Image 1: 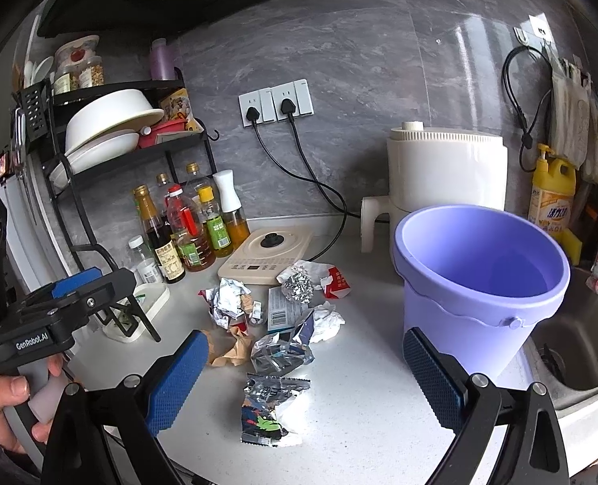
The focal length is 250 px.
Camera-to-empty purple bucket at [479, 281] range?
275 millimetres
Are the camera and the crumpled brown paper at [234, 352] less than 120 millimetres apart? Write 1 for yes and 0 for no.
0
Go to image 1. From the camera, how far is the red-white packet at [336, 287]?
413 millimetres
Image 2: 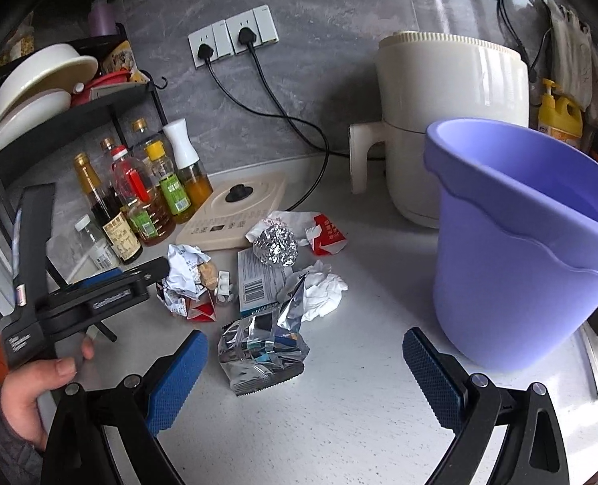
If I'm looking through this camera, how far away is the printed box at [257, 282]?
266 millimetres
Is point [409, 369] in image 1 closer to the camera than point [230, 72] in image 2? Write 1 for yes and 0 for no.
1
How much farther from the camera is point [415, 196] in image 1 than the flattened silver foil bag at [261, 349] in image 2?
151 millimetres
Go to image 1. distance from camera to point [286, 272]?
423 millimetres
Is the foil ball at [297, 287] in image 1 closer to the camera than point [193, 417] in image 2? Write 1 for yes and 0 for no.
0
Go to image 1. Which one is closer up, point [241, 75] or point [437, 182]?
point [437, 182]
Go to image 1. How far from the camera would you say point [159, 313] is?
446 millimetres
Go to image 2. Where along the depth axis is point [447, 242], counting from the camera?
147 millimetres
